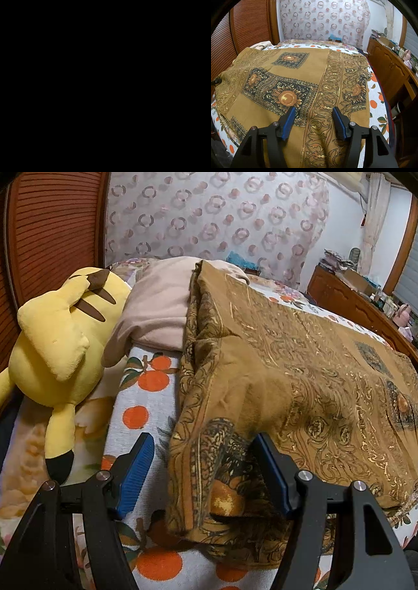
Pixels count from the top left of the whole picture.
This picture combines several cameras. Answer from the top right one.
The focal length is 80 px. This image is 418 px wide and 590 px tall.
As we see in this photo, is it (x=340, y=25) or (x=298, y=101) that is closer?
(x=298, y=101)

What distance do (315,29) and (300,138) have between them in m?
2.135

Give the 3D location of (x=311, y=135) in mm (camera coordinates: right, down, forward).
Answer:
(-4, 63, 93)

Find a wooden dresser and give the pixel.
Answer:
(392, 67)

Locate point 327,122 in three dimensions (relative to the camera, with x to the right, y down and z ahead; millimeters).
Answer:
(18, 47, 100)

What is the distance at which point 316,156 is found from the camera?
0.074 meters

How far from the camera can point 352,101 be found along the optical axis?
0.128 m

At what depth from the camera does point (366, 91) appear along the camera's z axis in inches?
5.41

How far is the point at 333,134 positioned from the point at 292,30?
2.314 meters

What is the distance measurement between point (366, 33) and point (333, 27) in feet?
2.766

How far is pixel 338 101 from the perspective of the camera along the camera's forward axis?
0.132 m

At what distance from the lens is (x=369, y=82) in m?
0.179

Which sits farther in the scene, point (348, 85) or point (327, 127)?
point (348, 85)

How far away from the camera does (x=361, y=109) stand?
0.377 ft

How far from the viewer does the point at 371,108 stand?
0.425ft

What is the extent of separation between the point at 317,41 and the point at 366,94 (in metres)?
1.334

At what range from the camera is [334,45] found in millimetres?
1103

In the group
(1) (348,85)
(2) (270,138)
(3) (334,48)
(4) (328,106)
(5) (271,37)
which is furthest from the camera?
(5) (271,37)
